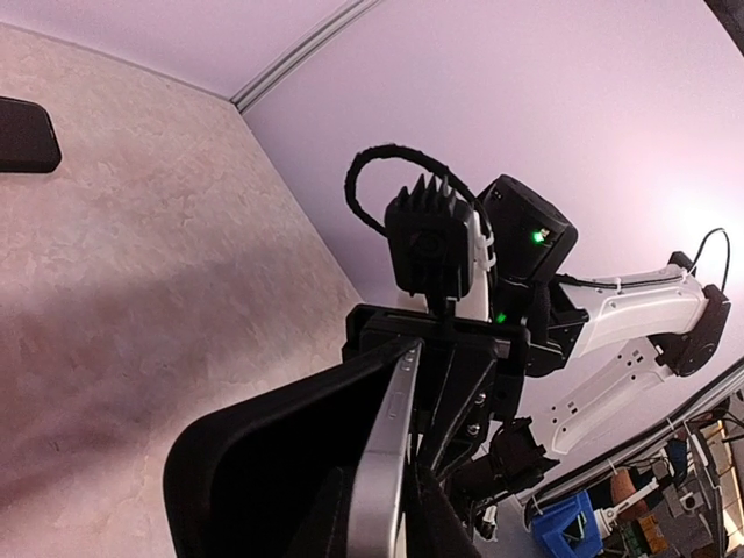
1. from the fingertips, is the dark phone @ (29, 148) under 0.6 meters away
yep
